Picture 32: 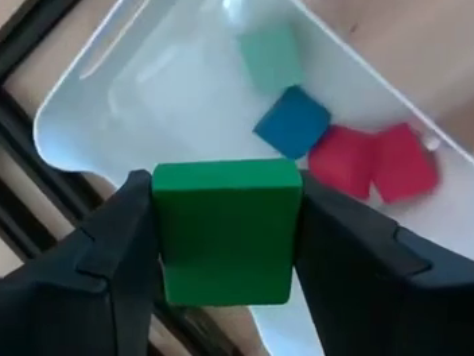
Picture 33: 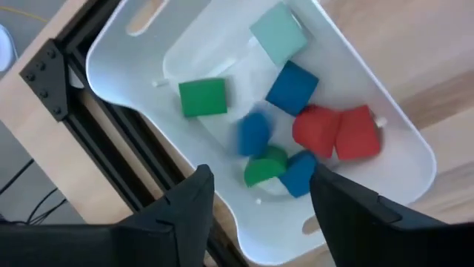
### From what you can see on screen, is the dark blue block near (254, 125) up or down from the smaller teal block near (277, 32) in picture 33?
Down

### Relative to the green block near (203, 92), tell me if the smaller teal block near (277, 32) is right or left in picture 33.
Right

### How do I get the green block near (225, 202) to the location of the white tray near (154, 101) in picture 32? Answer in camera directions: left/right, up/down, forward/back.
26 mm left; 28 mm up; 201 mm forward

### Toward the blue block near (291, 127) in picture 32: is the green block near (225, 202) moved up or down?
Up

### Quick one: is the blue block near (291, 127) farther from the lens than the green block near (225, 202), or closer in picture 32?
Farther

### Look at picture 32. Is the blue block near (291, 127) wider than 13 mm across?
Yep

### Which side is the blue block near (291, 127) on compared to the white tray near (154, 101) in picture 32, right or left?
Right

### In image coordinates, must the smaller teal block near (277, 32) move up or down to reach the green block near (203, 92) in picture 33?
Down

